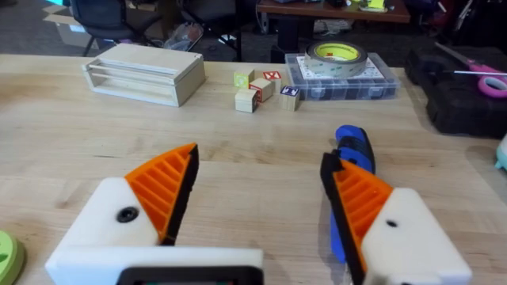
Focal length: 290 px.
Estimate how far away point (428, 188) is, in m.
0.370
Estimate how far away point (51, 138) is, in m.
0.441
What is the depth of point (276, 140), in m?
0.440
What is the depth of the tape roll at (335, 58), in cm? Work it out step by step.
Physical size ~ 10.9 cm
Edge pixels: (305, 59), (366, 59)
Size in pixels = 366 - 305 = 61 px
Distance from the camera = focal length * physical size / size in pixels = 290 * 10.9 / 61 = 51.8 cm
